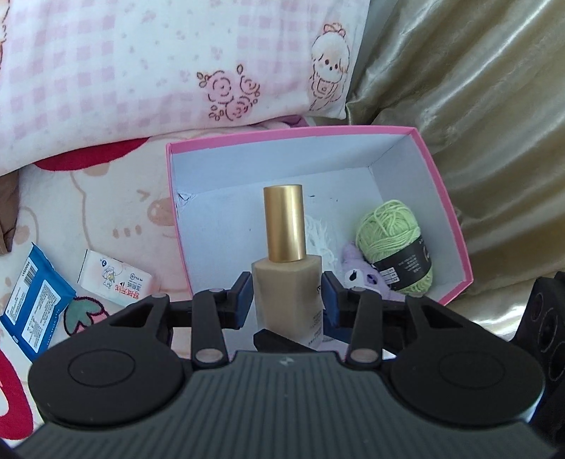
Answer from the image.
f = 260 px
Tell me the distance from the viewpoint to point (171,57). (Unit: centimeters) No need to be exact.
23 centimetres
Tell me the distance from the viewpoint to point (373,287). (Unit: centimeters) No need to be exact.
28 centimetres
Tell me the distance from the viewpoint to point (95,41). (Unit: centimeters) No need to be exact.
16 centimetres
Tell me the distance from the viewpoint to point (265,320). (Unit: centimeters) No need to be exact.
15 centimetres
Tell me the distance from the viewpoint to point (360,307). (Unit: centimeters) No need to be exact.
9 centimetres
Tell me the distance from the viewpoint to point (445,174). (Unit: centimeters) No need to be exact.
53 centimetres
